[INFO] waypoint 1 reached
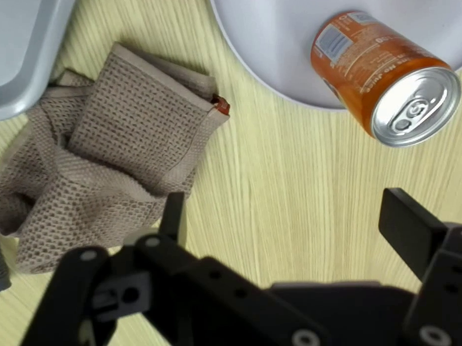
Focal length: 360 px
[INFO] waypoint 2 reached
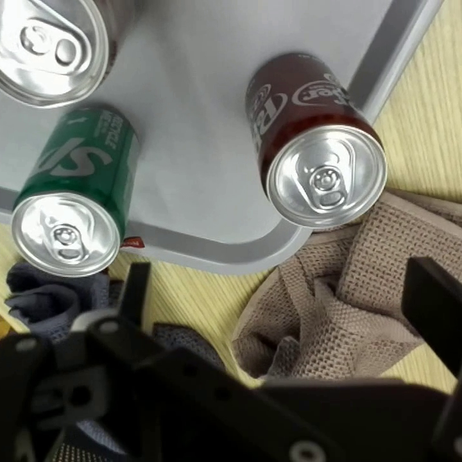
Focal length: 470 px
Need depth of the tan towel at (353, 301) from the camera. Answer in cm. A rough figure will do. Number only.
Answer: 33
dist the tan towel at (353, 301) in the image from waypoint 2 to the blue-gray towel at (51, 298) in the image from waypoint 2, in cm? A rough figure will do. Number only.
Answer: 23
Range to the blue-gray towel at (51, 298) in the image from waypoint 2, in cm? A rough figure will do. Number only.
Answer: 36
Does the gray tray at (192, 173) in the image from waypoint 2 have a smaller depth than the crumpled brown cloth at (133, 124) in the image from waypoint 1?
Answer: No
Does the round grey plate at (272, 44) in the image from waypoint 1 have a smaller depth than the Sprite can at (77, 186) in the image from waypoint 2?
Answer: No
